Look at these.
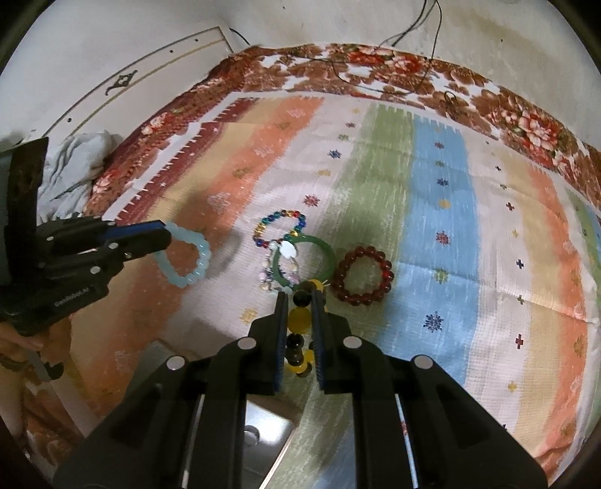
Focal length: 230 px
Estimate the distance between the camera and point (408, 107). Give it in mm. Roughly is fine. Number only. 457
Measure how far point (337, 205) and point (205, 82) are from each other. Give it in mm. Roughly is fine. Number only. 811
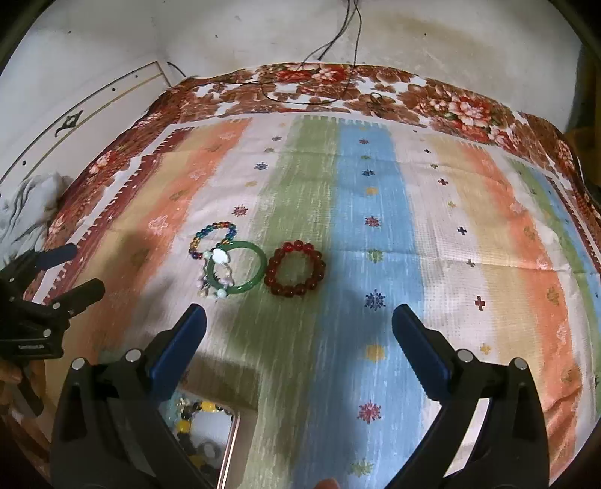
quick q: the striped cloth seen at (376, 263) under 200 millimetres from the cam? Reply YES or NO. NO
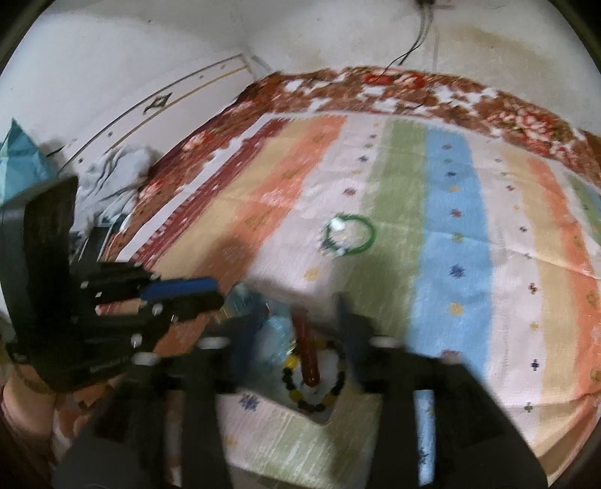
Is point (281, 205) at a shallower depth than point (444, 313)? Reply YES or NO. NO
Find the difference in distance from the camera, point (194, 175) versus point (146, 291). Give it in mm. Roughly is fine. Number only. 418
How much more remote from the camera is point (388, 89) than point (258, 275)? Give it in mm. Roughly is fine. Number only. 364
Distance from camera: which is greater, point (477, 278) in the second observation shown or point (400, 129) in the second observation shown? point (400, 129) in the second observation shown
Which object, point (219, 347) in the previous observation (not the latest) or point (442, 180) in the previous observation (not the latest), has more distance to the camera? point (442, 180) in the previous observation (not the latest)
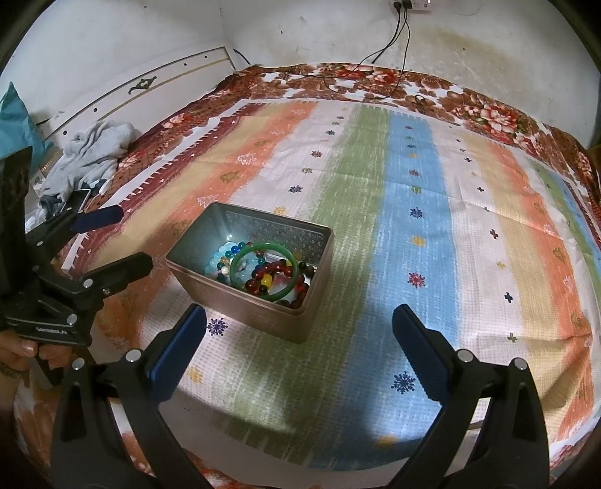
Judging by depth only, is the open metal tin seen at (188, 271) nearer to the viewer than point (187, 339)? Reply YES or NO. NO
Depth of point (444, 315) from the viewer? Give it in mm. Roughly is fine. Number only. 206
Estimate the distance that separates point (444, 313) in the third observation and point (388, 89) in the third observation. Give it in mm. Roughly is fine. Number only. 812
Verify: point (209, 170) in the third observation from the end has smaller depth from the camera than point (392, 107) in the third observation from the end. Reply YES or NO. YES
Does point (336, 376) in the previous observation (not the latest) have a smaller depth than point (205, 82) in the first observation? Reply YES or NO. YES
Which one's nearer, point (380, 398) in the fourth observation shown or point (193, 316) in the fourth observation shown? point (193, 316) in the fourth observation shown
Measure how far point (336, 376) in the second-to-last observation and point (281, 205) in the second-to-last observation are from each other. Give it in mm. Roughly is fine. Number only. 289
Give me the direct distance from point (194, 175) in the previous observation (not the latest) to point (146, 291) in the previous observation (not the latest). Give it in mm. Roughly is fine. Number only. 502
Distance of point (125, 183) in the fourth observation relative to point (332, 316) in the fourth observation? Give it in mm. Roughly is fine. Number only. 538
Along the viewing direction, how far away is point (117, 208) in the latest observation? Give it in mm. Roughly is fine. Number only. 172
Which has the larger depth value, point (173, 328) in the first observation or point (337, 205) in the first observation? point (337, 205) in the first observation
